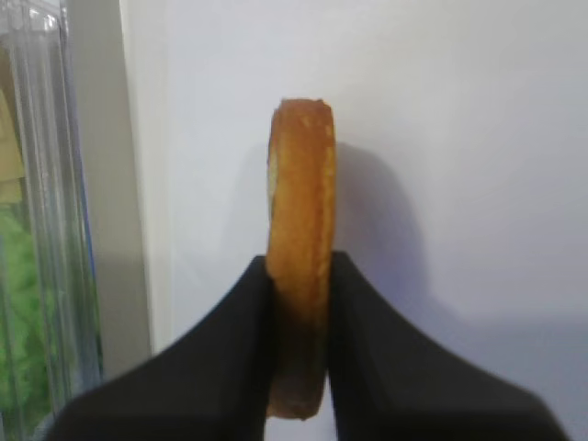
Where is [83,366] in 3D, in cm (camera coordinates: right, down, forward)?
(-9.7, 7.6, 20.7)

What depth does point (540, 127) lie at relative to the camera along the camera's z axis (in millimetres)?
161

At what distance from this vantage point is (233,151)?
0.639 feet

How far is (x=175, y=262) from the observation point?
213mm

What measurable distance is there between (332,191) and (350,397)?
4.6 cm

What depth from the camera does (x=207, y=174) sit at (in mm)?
200

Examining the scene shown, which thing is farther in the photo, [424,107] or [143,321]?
[143,321]

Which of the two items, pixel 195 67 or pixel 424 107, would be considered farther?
pixel 195 67

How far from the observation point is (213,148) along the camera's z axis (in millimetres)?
197

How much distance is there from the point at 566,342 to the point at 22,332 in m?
0.215

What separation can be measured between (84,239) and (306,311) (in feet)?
0.461

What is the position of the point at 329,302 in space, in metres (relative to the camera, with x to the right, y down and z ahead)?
(0.008, 0.024, 0.105)

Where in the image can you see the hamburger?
(301, 230)

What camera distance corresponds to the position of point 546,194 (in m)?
0.164

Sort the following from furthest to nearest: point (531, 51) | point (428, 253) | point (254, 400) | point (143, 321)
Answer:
point (143, 321) → point (428, 253) → point (531, 51) → point (254, 400)

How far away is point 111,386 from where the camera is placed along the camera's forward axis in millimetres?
61

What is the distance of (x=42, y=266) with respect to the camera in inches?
7.61

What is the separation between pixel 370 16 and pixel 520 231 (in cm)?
9.7
